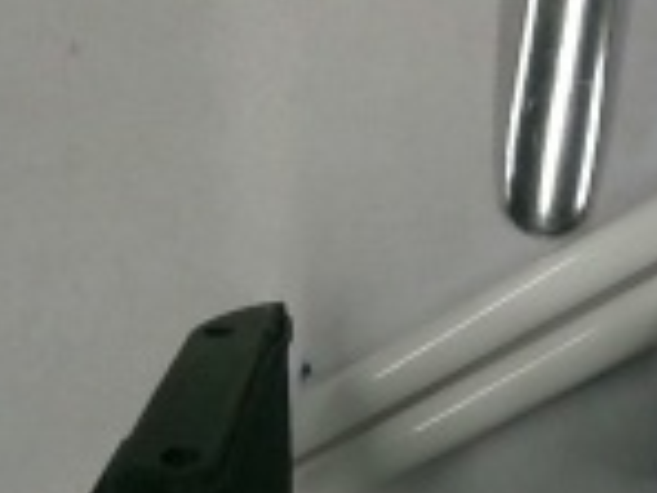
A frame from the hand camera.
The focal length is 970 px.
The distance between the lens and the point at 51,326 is 0.12 metres.
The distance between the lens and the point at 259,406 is 0.08 metres.
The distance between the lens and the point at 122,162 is 0.12 metres.
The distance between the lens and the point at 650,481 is 0.11 metres.
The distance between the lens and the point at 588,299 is 0.11 metres.
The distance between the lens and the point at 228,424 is 0.07 metres.
